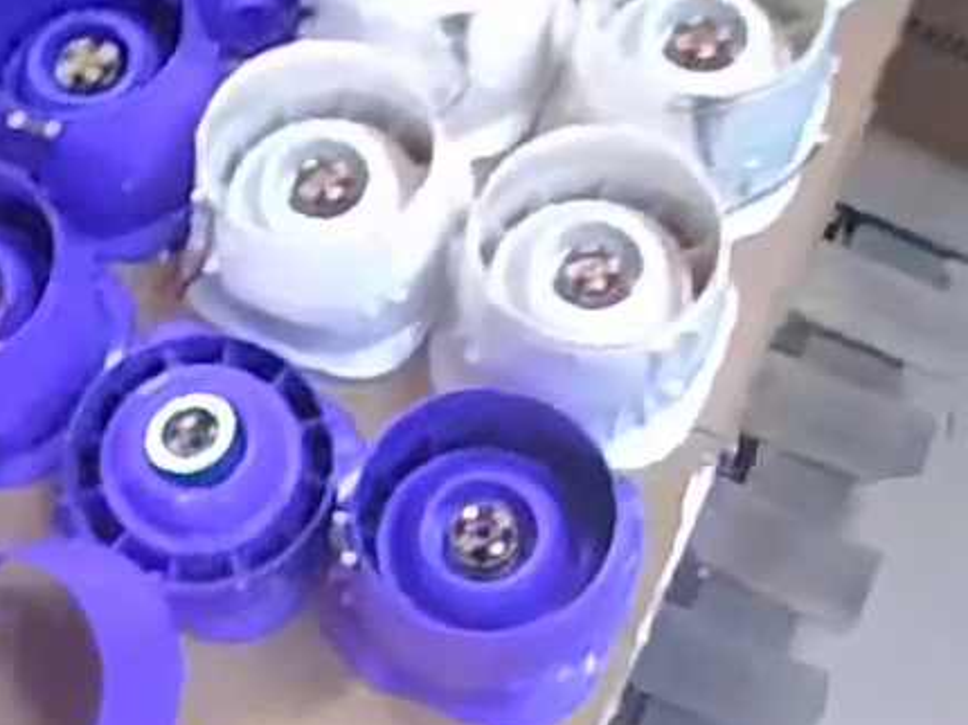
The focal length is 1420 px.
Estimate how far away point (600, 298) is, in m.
0.645
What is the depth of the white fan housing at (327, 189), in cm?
71.5
